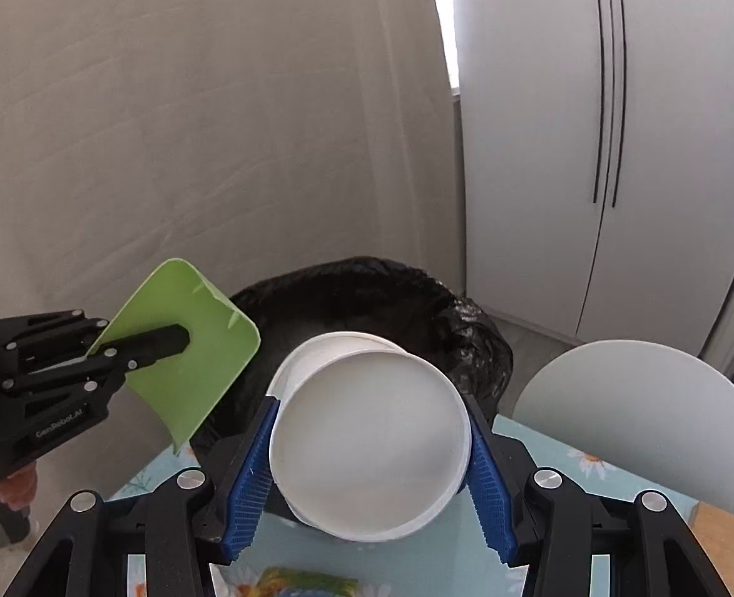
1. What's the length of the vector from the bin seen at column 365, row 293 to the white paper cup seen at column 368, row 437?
About 30.2 cm.
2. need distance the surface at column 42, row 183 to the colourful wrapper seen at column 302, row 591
About 57.3 cm.
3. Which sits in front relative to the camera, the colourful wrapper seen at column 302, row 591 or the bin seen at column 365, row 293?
The colourful wrapper.
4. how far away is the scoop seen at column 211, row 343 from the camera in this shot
About 19.5 cm.
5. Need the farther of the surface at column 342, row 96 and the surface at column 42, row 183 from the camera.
The surface at column 342, row 96.
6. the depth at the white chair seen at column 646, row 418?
About 34.9 cm.
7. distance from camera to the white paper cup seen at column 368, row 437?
About 9.4 cm.
